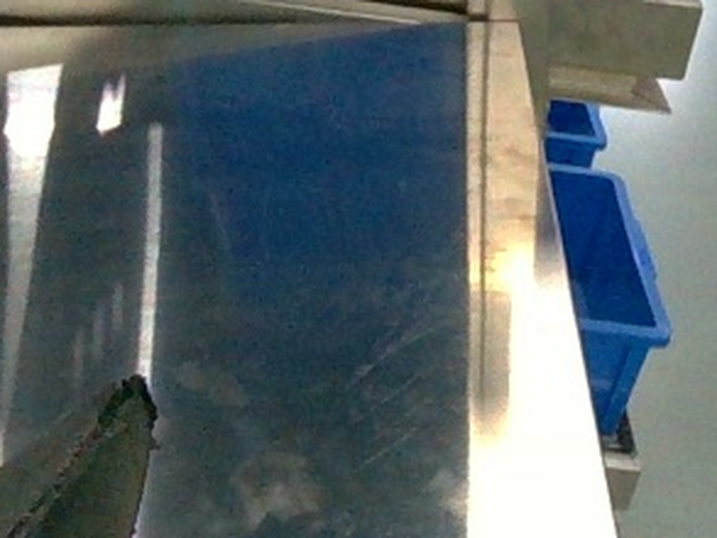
[request] Camera-to-spot at pixel column 77, row 30 range?
[A] 75.5 centimeters [B] 154.1 centimeters
[reply] A
[request] Answer this for the image: the spot at pixel column 331, row 280 closer to the camera than the spot at pixel column 285, row 424?
[A] No [B] Yes
[reply] A
[request] Compute the depth of the spot at pixel column 165, row 531 in camera coordinates.
[A] 16.8 centimeters [B] 35.3 centimeters
[reply] B
[request] Say the depth of the spot at pixel column 556, row 485.
[A] 35.8 centimeters [B] 14.9 centimeters [C] 55.5 centimeters [D] 23.1 centimeters
[reply] A
[request] distance camera the spot at pixel column 578, row 385
[A] 40.0 centimeters [B] 85.3 centimeters [C] 58.4 centimeters
[reply] A
